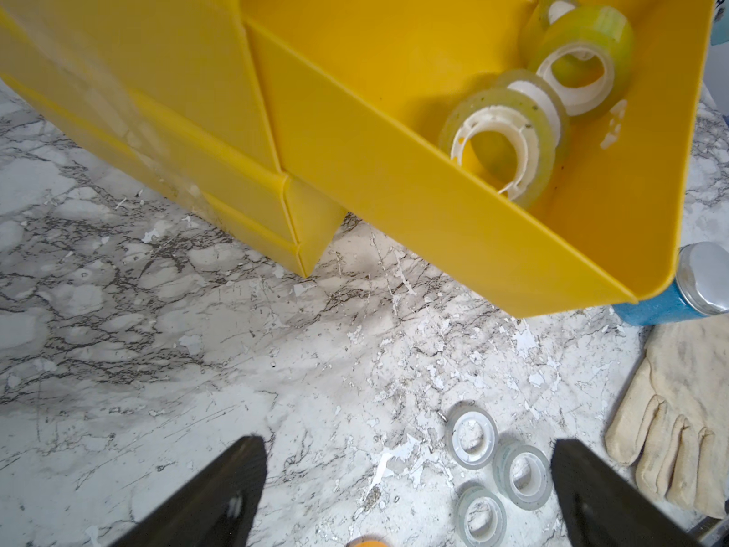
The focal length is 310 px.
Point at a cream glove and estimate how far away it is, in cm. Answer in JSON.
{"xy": [678, 416], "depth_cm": 31.3}
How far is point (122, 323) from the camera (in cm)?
22.9
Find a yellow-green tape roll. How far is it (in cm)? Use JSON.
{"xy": [496, 110], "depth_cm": 12.4}
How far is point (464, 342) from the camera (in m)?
0.29
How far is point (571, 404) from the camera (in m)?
0.30
